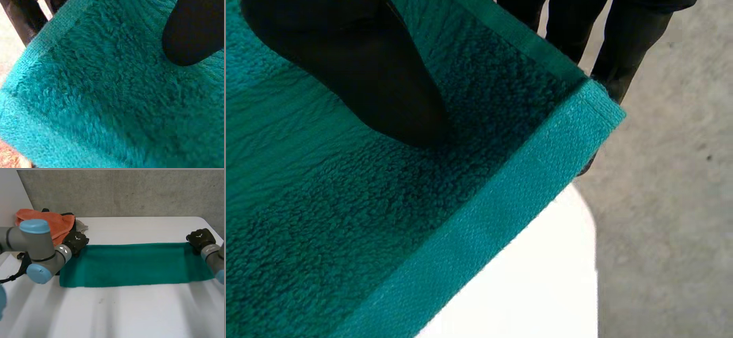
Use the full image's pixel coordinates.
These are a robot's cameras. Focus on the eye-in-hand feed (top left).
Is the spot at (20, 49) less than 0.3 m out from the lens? nope
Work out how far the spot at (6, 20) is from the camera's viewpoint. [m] 0.522 m
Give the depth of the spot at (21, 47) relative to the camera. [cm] 54.3 cm
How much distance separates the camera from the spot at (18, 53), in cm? 54.0 cm
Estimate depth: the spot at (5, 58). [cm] 52.8 cm
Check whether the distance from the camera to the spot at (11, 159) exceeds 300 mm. nope
